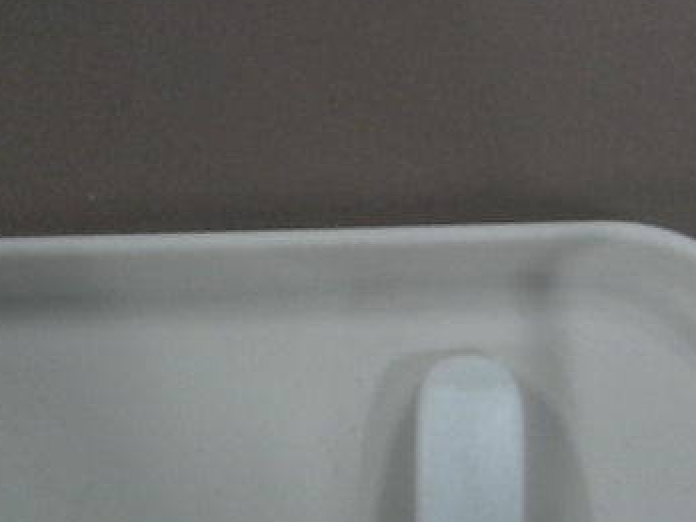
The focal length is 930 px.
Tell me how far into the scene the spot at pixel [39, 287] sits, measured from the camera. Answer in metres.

0.159 m

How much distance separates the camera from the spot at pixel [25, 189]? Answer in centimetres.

16.4 cm

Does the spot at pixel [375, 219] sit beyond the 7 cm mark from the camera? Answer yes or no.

yes

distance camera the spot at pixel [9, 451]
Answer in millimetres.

158 mm

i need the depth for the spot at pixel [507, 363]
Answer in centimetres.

15.5 cm

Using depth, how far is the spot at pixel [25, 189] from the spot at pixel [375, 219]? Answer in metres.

0.059 m

